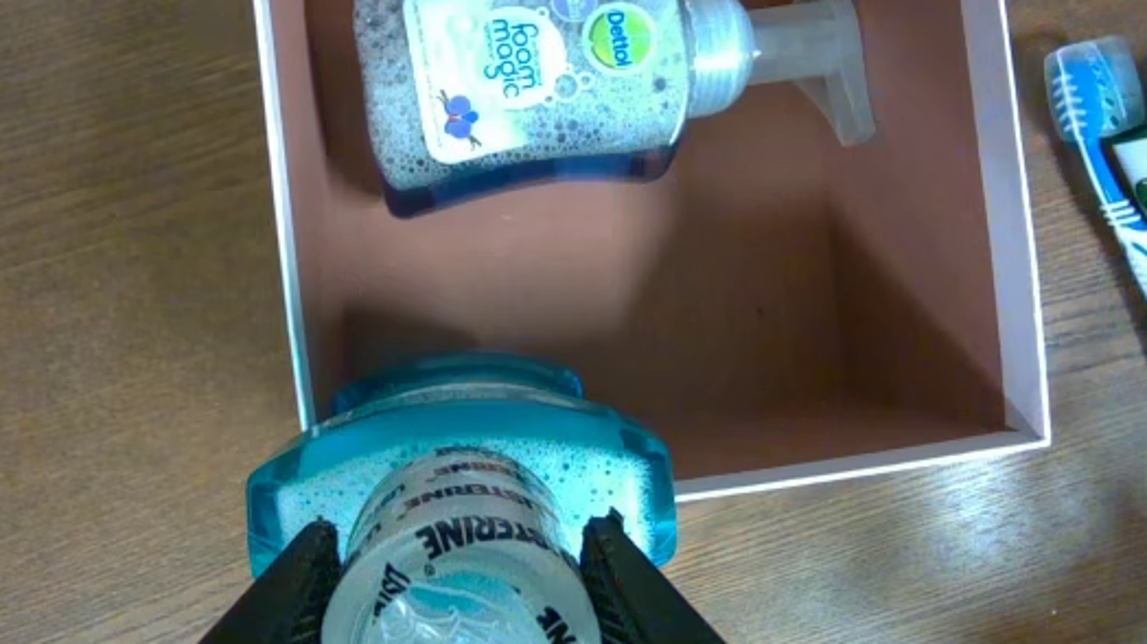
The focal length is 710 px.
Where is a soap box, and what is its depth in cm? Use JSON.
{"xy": [780, 296], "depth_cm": 27.0}
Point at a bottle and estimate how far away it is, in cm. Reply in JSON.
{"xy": [546, 64], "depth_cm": 22.3}
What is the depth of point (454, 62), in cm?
22.2
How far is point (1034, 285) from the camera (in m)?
0.19
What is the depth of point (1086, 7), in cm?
27.6
